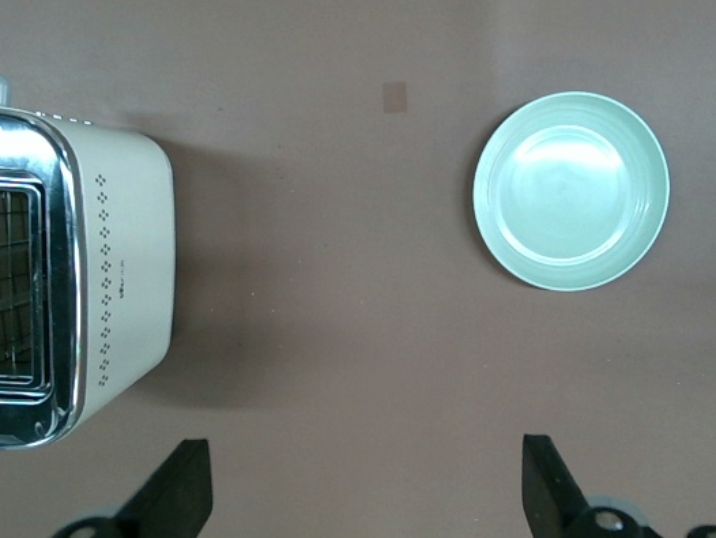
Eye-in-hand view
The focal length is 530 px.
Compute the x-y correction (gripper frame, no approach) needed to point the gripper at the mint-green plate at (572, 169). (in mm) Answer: right: 183 / up: 111
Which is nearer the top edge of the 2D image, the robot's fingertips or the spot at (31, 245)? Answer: The spot at (31, 245)
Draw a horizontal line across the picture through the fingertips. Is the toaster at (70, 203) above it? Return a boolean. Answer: True
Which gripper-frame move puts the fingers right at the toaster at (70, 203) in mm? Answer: left: 221 / up: 76 / forward: 205
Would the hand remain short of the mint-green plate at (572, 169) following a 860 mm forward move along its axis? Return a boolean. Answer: False
